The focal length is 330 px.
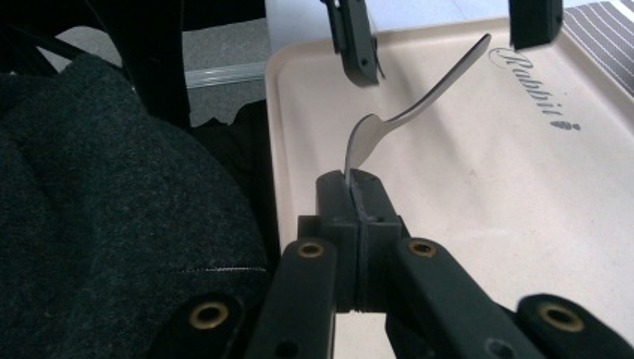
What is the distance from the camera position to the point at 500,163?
0.23 metres

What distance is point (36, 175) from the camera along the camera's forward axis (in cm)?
19.3

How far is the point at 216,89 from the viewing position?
1.26 m

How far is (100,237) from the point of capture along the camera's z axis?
17.3 centimetres

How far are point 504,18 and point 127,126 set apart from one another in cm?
33.3

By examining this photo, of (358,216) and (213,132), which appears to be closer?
(358,216)

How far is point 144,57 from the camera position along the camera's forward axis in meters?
0.36

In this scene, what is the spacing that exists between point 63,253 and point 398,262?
18.4 cm

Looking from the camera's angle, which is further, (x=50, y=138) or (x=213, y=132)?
(x=213, y=132)

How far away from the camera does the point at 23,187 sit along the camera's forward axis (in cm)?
17.5

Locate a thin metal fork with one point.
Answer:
(419, 108)

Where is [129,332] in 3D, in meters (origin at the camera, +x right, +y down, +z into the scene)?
(-0.088, 0.072, 0.151)

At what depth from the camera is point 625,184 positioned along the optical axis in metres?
0.21

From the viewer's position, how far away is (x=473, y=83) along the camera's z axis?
27.0cm

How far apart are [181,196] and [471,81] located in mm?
244

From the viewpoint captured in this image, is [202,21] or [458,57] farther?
[202,21]

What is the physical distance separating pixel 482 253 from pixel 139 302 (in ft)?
0.62

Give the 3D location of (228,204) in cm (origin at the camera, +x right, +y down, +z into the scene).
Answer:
(-6.2, 1.8, 22.7)
